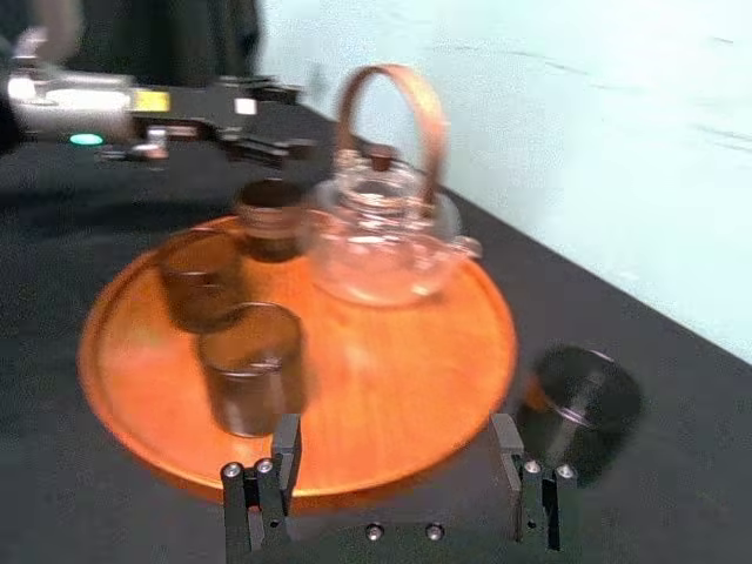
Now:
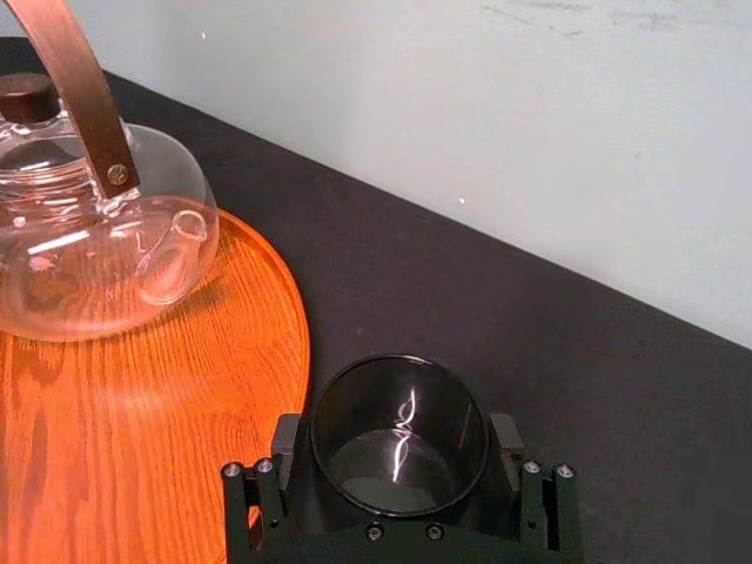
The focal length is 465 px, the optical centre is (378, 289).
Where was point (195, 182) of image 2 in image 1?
[452, 223]
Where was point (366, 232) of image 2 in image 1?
[547, 281]
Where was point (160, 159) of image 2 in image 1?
[436, 205]
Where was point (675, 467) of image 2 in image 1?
out of view
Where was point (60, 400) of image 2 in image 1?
[350, 336]
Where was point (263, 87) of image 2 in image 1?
[483, 167]
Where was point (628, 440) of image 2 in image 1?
out of view
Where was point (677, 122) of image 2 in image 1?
out of view
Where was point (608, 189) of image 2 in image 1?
out of view
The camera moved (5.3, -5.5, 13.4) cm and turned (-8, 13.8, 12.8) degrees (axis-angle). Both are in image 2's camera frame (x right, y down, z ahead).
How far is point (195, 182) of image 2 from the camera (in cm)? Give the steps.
In image 1: (452, 223)
Lens distortion: small
Corrected for the turn = (452, 223) rotated by (8, -13.8, -12.8) degrees = (316, 153)
Disparity in x = 316 - 195 = 121 px
Pixels from centre = 316 - 378 = -62 px
Depth = (focal length × move right - pixels from centre × move ahead) / disparity = (465 × 5.3 - (-62) × 13.4) / 121 = (2464.5 - (-830.8)) / 121 = 3295.3 / 121 = 27.2 cm
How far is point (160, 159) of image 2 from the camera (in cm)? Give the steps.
In image 1: (436, 205)
Lens distortion: small
Corrected for the turn = (436, 205) rotated by (8, -13.8, -12.8) degrees = (296, 137)
Disparity in x = 296 - 160 = 136 px
Pixels from centre = 296 - 378 = -82 px
Depth = (focal length × move right - pixels from centre × move ahead) / disparity = (465 × 5.3 - (-82) × 13.4) / 136 = (2464.5 - (-1098.8)) / 136 = 3563.3 / 136 = 26.2 cm
